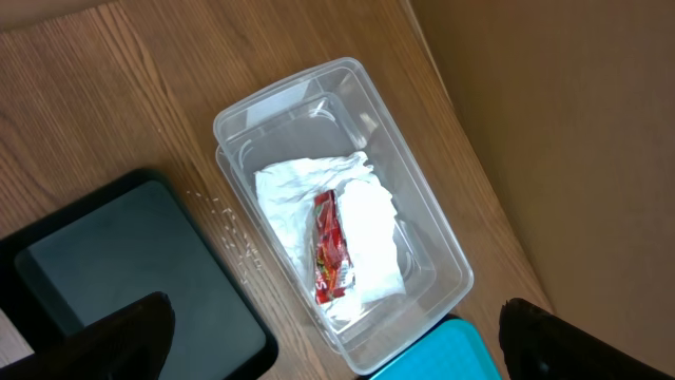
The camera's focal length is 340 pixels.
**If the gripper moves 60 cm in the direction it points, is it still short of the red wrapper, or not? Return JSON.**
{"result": false}

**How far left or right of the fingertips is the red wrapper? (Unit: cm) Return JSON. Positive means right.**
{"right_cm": -0.7}

